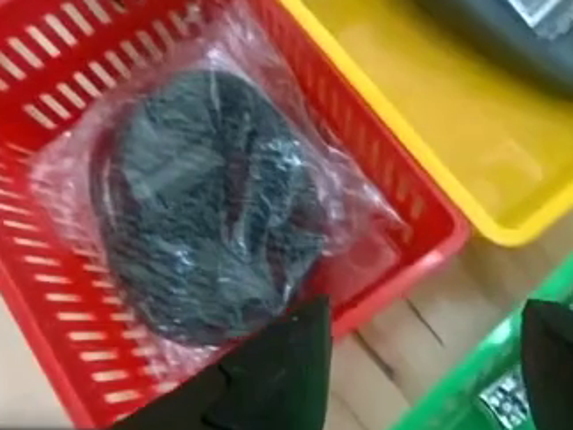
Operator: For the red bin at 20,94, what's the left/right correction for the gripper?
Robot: left: 14 cm
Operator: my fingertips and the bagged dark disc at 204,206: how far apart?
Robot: ~10 cm
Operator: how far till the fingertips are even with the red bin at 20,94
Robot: ~11 cm
